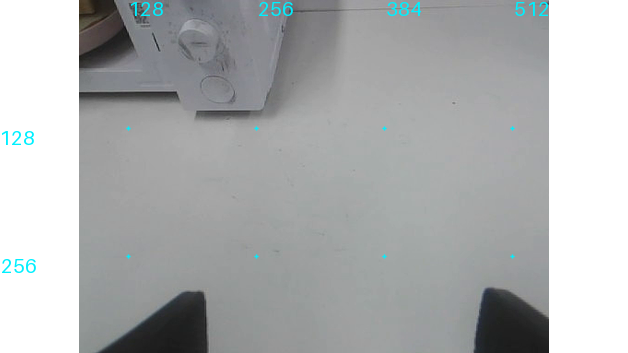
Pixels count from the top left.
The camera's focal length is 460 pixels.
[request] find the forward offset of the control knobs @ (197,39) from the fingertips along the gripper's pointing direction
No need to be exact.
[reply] The control knobs @ (197,39): 37cm.
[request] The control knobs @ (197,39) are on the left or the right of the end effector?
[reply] From what I can see, left.
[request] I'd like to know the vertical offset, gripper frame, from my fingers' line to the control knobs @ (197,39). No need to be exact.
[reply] The control knobs @ (197,39) are 6cm up.
